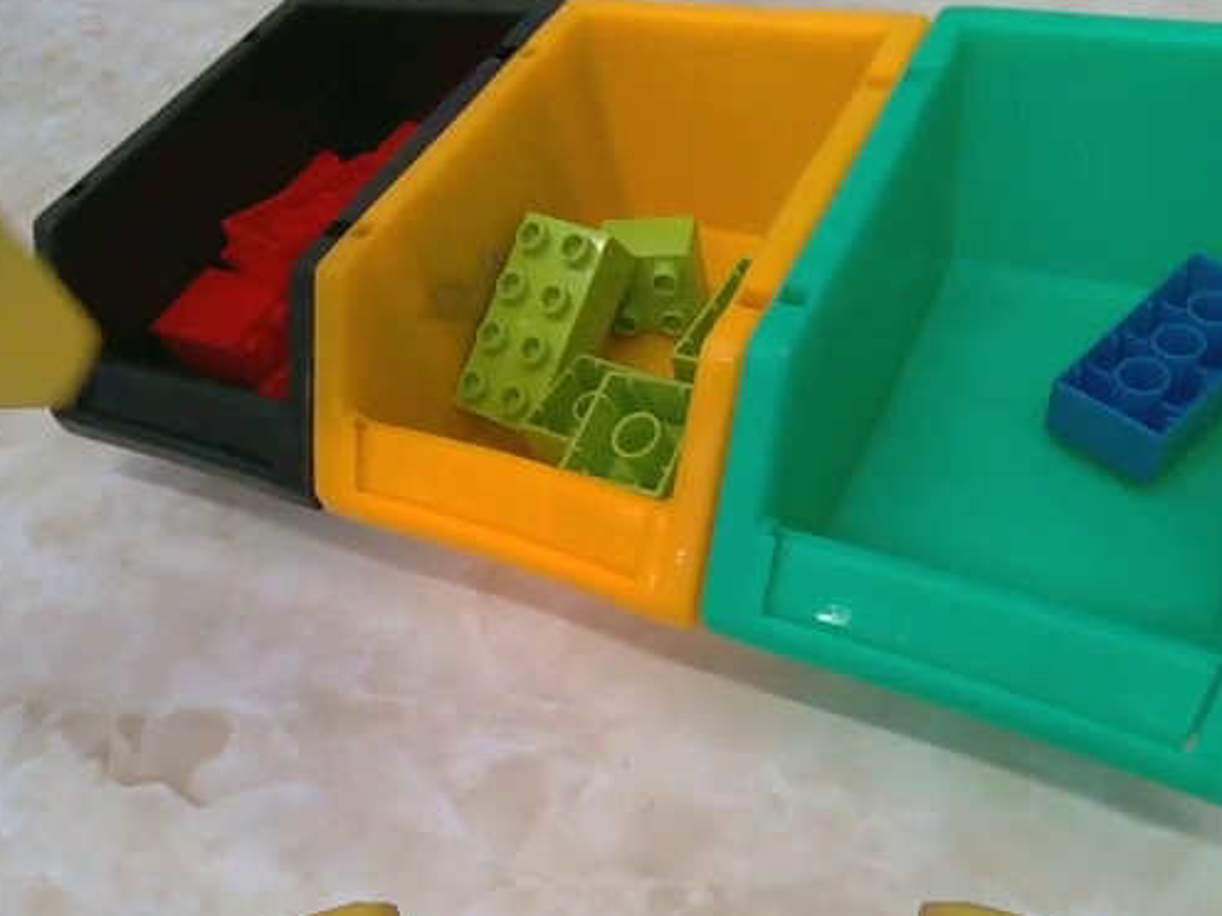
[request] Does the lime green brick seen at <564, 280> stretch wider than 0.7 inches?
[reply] yes
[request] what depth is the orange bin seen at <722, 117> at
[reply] Depth: 12.2 inches.
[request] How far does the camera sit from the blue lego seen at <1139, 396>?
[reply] Somewhere near 9.7 inches.
